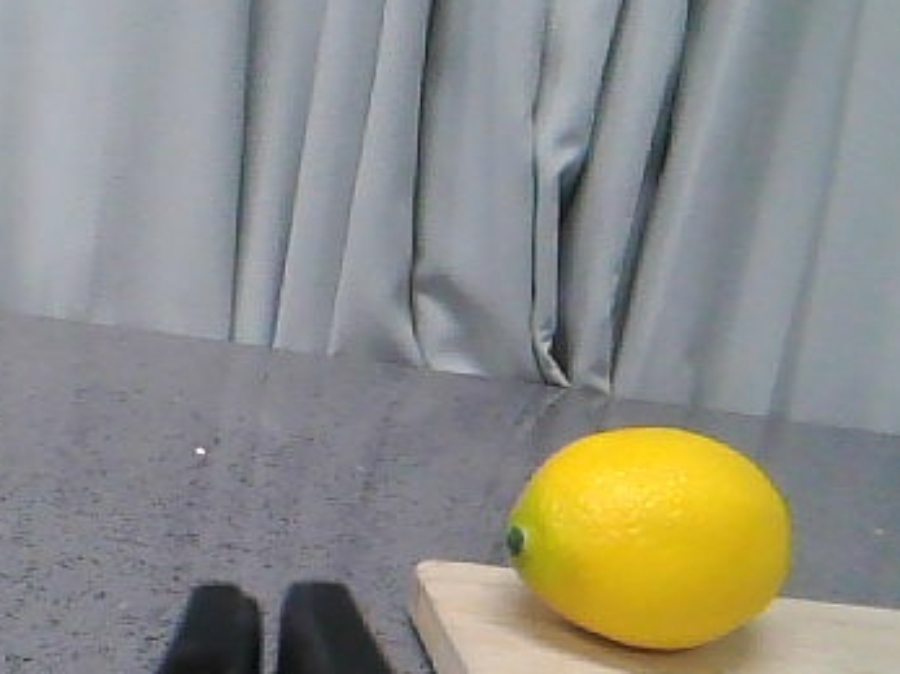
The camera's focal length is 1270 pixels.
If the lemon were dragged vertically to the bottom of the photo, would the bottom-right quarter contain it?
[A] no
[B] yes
[B]
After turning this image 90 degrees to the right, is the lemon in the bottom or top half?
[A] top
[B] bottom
[B]
